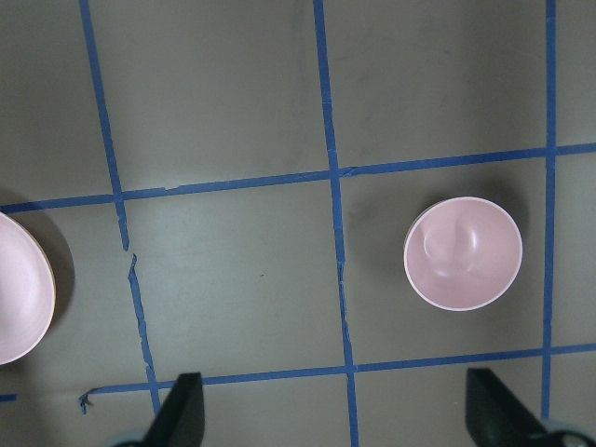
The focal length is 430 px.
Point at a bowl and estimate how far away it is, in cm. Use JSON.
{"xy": [462, 249], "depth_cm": 48.7}
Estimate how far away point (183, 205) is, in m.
0.486
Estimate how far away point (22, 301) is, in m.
0.509
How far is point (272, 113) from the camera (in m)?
0.464
